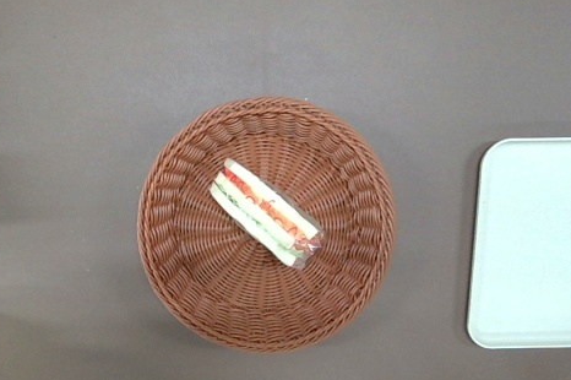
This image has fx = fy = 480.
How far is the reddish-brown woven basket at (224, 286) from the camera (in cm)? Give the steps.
True size ≈ 29.0 cm
Opposite edges: (266, 97), (266, 351)
Size in the image = 351 - 97 = 254 px
Distance from the camera = focal length × true size / size in the image = 480 × 29.0 / 254 = 54.8 cm
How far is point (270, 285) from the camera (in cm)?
59.7
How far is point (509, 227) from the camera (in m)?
0.589
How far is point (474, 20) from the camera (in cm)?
54.2
